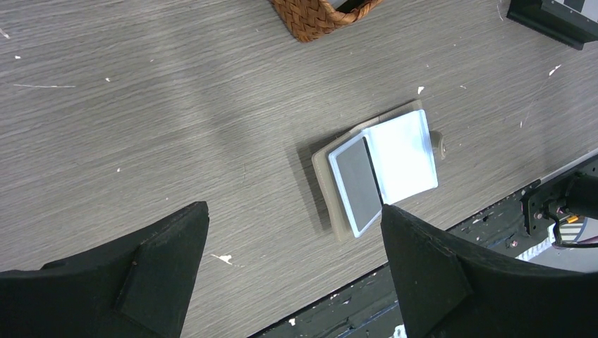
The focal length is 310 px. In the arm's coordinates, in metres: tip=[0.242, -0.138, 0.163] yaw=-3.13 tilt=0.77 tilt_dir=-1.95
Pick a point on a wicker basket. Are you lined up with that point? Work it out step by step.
Wicker basket: at (310, 17)
Spot straight below the gripper: (239, 163)
Error right in the picture ≈ 0.052 m
Error up in the picture ≈ 0.122 m
Picture right, in the arm's axes = (cos(yaw), sin(yaw)) = (cos(-3.13), sin(-3.13)) = (-1.000, -0.012)
Picture up, in the arm's axes = (-sin(yaw), cos(yaw)) = (0.012, -1.000)
Move = error right * picture right + error up * picture up = 0.052 * (-1.000, -0.012) + 0.122 * (0.012, -1.000) = (-0.051, -0.123) m
New position = tip + move = (0.242, -0.138) + (-0.051, -0.123) = (0.191, -0.261) m
Length of the move = sqrt((-0.051)^2 + (-0.123)^2) = 0.133 m
Lined up (within 0.02 m)? 0.133 >= 0.02, so no
